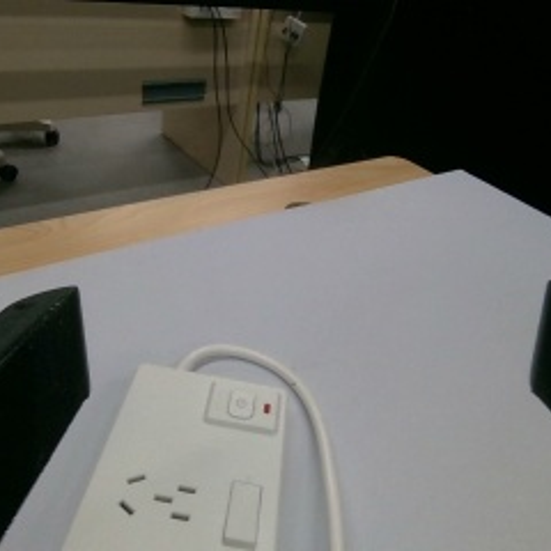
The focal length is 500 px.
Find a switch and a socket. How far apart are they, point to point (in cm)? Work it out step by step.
Switch: at (242, 524), depth ≈ 21.4 cm
Socket: at (184, 487), depth ≈ 22.3 cm
Difference across the image ≈ 2.9 cm
Depth difference = 22.3 − 21.4 = 0.9 cm
Distance = √(difference across the image² + depth difference²) = √(2.9² + 0.9²) = 3.0 cm
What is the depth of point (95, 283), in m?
0.367
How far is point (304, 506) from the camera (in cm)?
25.1
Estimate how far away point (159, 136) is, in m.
2.140
